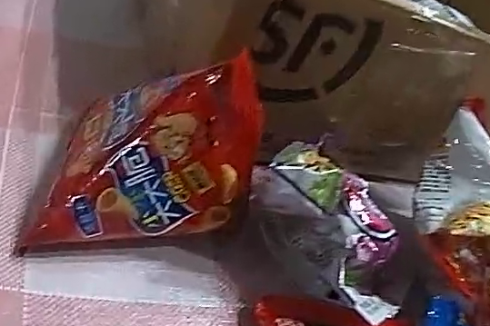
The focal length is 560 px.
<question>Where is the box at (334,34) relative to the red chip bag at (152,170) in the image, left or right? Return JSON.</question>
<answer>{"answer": "right"}</answer>
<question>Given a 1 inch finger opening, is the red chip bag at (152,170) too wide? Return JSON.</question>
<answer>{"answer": true}</answer>
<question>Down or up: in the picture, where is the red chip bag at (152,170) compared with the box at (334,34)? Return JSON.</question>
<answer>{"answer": "down"}</answer>
